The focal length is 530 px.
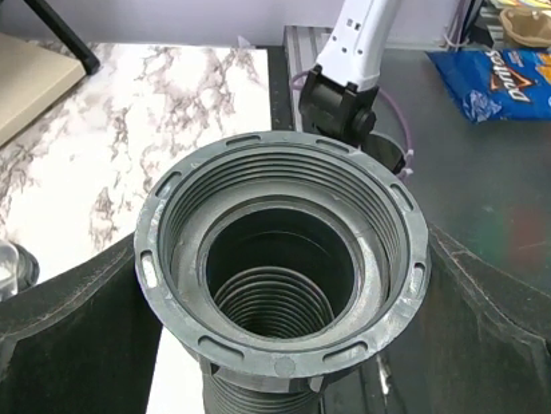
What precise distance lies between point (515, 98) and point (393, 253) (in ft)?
2.418

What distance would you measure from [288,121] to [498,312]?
2.266ft

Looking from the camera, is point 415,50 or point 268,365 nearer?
point 268,365

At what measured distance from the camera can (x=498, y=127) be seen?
30.47 inches

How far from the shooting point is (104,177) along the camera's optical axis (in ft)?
2.196

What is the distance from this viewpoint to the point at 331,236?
5.86 inches

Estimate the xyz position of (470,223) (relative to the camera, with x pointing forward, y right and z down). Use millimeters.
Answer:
(659, 250, 21)

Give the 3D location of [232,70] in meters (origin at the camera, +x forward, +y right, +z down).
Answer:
(0.819, -0.068, -0.215)

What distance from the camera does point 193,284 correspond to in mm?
125

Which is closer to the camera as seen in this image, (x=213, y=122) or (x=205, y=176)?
(x=205, y=176)

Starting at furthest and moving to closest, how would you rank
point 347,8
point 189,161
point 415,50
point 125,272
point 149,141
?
point 415,50 → point 149,141 → point 347,8 → point 189,161 → point 125,272

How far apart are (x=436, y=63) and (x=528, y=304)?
0.820 metres

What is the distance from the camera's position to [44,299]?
0.094 m

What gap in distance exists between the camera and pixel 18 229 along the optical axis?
2.016ft

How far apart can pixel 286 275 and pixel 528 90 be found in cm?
75.2

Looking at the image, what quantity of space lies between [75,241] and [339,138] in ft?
1.060

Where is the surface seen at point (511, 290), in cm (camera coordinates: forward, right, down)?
(9.2, 4.2, 1.5)

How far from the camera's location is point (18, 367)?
74 mm

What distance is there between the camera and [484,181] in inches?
27.71

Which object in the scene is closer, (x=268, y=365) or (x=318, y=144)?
(x=268, y=365)

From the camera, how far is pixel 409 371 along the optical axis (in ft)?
1.764

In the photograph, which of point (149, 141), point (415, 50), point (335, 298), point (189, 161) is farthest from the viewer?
point (415, 50)

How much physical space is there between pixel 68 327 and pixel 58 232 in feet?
1.863
